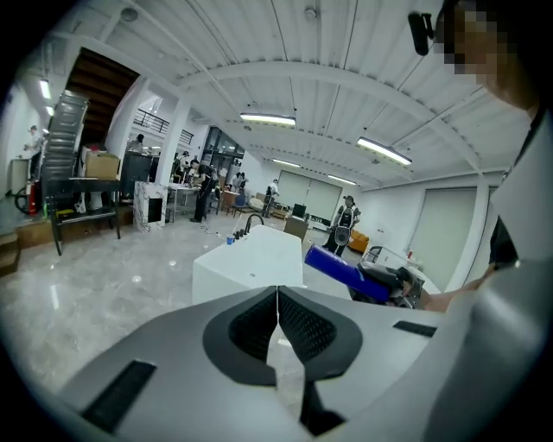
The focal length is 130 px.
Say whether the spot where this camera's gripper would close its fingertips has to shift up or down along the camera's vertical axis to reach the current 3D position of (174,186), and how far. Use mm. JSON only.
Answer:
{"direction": "up", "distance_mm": 841}

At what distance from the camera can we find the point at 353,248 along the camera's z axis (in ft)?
14.40

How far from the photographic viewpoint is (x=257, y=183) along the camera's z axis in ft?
15.60

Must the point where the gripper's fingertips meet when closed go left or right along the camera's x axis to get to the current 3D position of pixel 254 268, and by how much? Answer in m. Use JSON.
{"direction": "left", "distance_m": 0.155}

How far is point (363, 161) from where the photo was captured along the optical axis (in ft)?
10.63

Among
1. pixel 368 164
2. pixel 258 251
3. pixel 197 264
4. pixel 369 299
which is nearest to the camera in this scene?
pixel 369 299

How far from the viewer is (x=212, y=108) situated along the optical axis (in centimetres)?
241.0

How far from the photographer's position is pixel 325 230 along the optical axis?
15.623 feet

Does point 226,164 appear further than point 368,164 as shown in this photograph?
Yes

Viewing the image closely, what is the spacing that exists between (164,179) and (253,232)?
2.21m

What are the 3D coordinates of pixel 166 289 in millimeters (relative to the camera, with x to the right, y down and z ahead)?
(-1052, 655, 968)

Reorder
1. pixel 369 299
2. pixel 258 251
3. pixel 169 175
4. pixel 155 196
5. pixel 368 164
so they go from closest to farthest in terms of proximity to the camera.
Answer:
pixel 369 299, pixel 258 251, pixel 155 196, pixel 169 175, pixel 368 164

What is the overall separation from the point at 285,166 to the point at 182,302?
4773 mm

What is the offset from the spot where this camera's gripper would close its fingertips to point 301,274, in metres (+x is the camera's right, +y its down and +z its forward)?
(0.205, 0.374, 0.897)

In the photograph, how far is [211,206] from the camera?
4157 millimetres

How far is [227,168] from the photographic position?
4.56 metres

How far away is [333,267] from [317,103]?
8.781 ft

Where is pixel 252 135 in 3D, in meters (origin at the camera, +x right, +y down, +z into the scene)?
(-0.722, -2.834, 3.795)

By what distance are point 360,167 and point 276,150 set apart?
3047mm

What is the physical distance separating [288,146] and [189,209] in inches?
140.94

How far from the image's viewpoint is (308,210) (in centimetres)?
476.9

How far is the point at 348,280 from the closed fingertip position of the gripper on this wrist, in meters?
0.15

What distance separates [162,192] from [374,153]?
4.56 metres

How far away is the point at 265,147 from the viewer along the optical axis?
14.604 ft

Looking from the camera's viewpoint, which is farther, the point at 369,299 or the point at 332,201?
the point at 332,201

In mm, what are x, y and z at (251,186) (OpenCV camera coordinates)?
(-903, -1347, 4816)
